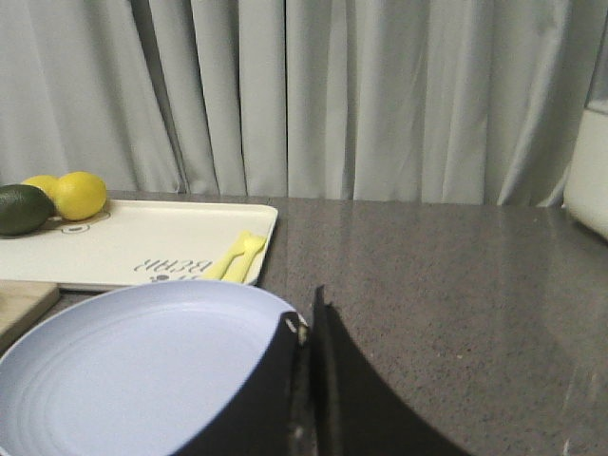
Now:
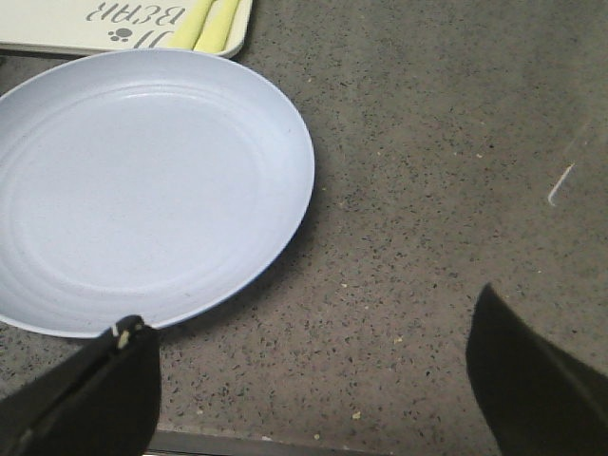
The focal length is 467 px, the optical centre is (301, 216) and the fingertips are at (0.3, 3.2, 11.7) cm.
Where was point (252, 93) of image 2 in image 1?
[263, 308]
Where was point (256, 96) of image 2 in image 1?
[266, 309]
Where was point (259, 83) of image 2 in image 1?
[270, 299]
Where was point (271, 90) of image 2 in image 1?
[280, 304]
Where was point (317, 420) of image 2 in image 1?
out of view
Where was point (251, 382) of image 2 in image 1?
out of view
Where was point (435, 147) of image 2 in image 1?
[420, 351]
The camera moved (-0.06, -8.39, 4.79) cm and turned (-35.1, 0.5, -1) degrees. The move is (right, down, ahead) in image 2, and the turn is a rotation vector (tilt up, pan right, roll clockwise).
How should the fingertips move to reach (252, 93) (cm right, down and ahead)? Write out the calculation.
Same point in image 1: (263, 308)
Lens distortion: small
Without the rotation = (263, 308) rotated by (35.1, -0.5, 1) degrees = (257, 8)
Disparity in y = 8 − 93 = -85 px
Pixels from centre = 8 − 216 = -208 px
Depth = (focal length × move down − pixels from centre × move ahead) ÷ disparity = (467 × (-8.39) − (-208) × 4.79) ÷ (-85) = (-3918.13 − (-996.32)) ÷ (-85) = -2921.81 ÷ (-85) = 34.4 cm
Right of the camera = (x − centre x) × depth ÷ focal length = (252 − 301) × 34.4 ÷ 467 = -3.6 cm
Down from the camera = (y − centre y) × depth ÷ focal length = (93 − 216) × 34.4 ÷ 467 = -9.1 cm
Offset = (right, down, depth) − fingertips = (-3.6, -9.1, 34.4) − (0.3, 3.2, 11.7) = (-3.9, -12.3, 22.7) cm
Between the fingers? no
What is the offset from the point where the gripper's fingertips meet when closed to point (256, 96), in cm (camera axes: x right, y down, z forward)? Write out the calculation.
Same point in image 1: (266, 309)
Lens distortion: small
Without the rotation = (266, 309) rotated by (35.1, -0.5, 1) degrees = (260, 9)
Disparity in y = 9 − 96 = -87 px
Pixels from centre = 9 − 216 = -207 px
Depth = (focal length × move down − pixels from centre × move ahead) ÷ disparity = (467 × (-8.39) − (-207) × 4.79) ÷ (-87) = (-3918.13 − (-991.53)) ÷ (-87) = -2926.6 ÷ (-87) = 33.6 cm
Right of the camera = (x − centre x) × depth ÷ focal length = (256 − 301) × 33.6 ÷ 467 = -3.2 cm
Down from the camera = (y − centre y) × depth ÷ focal length = (96 − 216) × 33.6 ÷ 467 = -8.6 cm
Offset = (right, down, depth) − fingertips = (-3.2, -8.6, 33.6) − (0.3, 3.2, 11.7) = (-3.5, -11.8, 21.9) cm
Between the fingers? no
